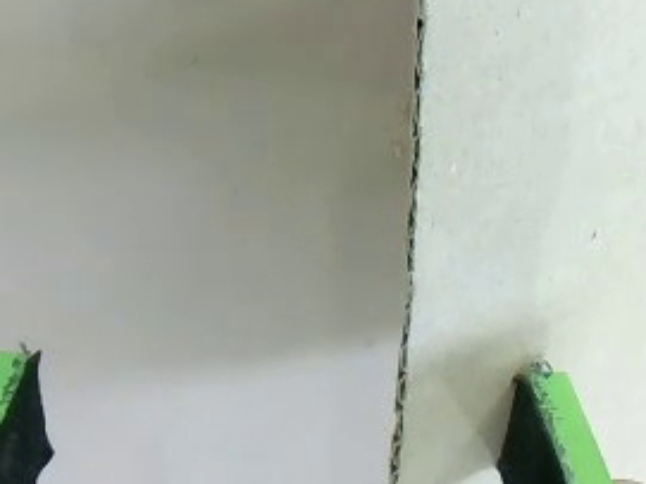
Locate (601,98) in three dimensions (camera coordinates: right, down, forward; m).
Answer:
(0.042, -0.020, 0.123)

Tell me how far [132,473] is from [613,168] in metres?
0.233

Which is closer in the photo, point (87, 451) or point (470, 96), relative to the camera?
point (470, 96)

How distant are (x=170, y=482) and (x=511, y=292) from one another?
0.732 ft

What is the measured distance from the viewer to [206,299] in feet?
0.935

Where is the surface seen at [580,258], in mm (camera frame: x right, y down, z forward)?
(41, 3, 135)

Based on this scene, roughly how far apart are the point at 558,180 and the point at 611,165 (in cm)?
1.1

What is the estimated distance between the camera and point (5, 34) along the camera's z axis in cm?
22.2

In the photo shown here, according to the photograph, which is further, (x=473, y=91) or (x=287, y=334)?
(x=287, y=334)

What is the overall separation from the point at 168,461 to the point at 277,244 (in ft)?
0.312

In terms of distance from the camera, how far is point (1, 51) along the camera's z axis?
0.223 metres

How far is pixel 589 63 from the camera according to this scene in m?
0.119

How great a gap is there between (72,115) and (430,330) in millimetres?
153

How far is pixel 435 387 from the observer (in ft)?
0.424

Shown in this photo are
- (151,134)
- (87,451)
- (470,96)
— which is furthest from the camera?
(87,451)

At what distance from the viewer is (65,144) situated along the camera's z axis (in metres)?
0.243

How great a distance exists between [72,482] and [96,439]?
22 mm

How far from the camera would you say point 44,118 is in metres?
0.237

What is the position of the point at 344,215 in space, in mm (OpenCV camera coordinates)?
(7, -9, 290)

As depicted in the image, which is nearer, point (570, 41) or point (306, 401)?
point (570, 41)

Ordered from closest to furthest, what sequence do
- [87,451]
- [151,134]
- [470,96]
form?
1. [470,96]
2. [151,134]
3. [87,451]

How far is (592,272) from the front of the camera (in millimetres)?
138

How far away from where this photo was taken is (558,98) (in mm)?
118
